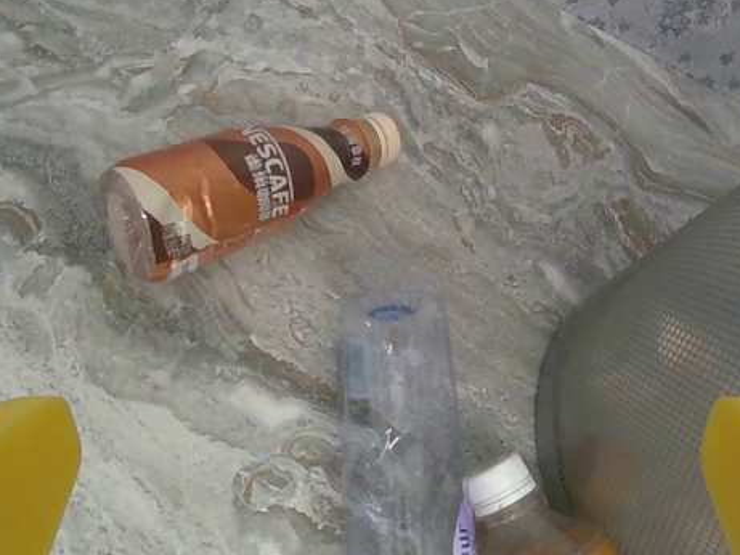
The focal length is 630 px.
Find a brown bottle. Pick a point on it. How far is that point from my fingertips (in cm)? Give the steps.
Where the fingertips would meet: at (389, 433), depth ≈ 9.3 cm
Brown bottle: at (244, 193), depth ≈ 29.2 cm
Ahead = object depth − fingertip depth = 29.2 − 9.3 = 19.9 cm
Right of the fingertips ≈ -6.4 cm
Down from the fingertips ≈ -3.7 cm
Straight-line distance = √(ahead² + right² + down²) = √(19.9² + (-6.4)² + (-3.7)²) = 21.2 cm
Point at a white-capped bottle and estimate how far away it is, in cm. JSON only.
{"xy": [517, 517], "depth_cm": 27.1}
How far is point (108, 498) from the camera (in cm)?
26.5
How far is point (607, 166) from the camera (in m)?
0.457
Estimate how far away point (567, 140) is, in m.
0.456
